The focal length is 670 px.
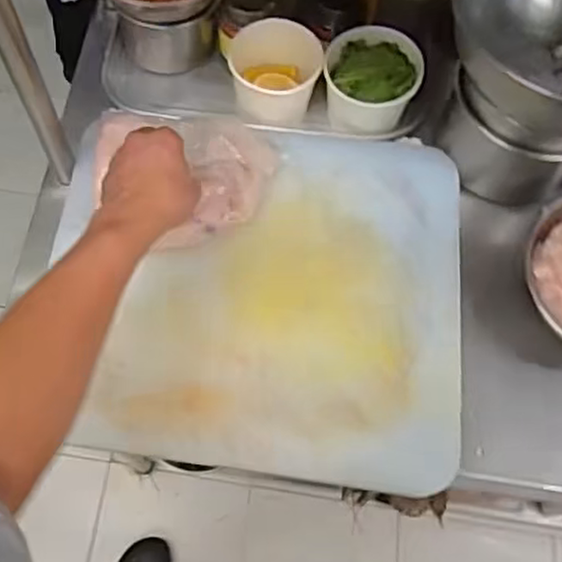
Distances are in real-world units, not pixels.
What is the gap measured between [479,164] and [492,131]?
0.252 ft

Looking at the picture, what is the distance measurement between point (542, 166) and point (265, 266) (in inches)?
11.52

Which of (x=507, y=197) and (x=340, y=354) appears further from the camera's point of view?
(x=507, y=197)

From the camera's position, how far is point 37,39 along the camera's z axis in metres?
1.553

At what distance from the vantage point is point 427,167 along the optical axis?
2.280 feet

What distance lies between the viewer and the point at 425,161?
697 millimetres

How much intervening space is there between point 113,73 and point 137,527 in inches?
36.91

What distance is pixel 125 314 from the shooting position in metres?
0.616

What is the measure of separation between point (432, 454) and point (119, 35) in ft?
1.805

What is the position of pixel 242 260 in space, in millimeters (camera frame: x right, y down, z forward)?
(-37, -20, 638)

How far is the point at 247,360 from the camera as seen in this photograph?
62.6 cm

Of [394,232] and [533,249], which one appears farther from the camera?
[394,232]

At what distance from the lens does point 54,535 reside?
1.291 metres

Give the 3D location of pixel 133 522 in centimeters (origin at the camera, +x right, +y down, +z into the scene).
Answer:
(-29.4, 47.8, 133.0)

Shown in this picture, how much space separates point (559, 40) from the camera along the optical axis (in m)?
0.641

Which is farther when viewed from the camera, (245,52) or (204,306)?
(245,52)

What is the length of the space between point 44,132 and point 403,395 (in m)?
0.405

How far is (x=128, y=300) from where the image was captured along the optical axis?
2.033 ft

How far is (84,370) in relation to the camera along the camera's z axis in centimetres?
42.4

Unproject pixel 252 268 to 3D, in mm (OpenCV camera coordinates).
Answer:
(-28, -12, 638)

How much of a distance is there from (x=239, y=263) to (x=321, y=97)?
0.219 metres
